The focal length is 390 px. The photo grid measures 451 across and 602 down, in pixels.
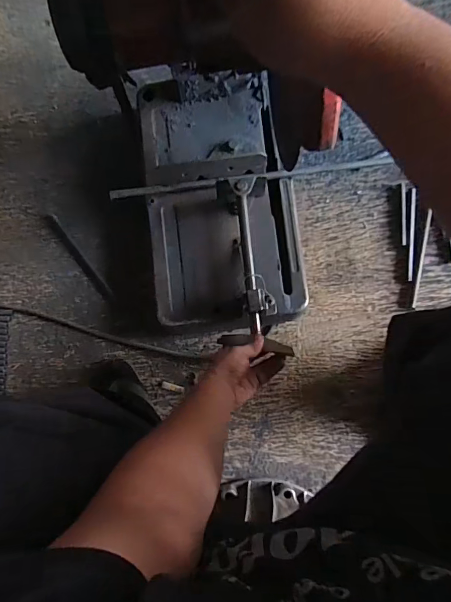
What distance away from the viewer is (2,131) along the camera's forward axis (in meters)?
0.795

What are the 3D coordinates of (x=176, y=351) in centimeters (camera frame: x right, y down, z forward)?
(-9.1, 9.6, 71.3)

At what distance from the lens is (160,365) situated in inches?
27.85

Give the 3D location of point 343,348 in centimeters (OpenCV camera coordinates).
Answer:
(20.4, 8.8, 71.1)

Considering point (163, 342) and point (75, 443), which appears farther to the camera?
point (163, 342)

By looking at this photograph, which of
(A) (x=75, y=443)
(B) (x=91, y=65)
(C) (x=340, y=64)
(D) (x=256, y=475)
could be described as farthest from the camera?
(D) (x=256, y=475)

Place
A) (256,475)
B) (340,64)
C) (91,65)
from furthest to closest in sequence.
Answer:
1. (256,475)
2. (91,65)
3. (340,64)

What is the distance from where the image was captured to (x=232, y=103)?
721 mm

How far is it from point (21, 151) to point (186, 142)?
34.5 cm

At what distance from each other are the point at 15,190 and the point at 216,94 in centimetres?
42.0

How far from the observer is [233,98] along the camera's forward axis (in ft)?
2.367

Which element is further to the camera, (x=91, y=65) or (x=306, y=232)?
(x=306, y=232)

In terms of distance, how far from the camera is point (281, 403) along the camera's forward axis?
27.21 inches

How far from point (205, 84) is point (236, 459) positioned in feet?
2.110

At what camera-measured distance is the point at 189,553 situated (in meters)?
0.271

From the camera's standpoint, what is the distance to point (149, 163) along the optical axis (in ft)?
2.311

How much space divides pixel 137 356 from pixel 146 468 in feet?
1.319

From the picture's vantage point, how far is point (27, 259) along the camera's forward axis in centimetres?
73.8

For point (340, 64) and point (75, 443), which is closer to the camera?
point (340, 64)

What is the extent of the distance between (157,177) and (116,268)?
0.583 ft

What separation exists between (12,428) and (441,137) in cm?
36.5

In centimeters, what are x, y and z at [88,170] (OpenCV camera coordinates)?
(-25.7, -24.0, 74.1)

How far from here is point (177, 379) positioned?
2.305ft
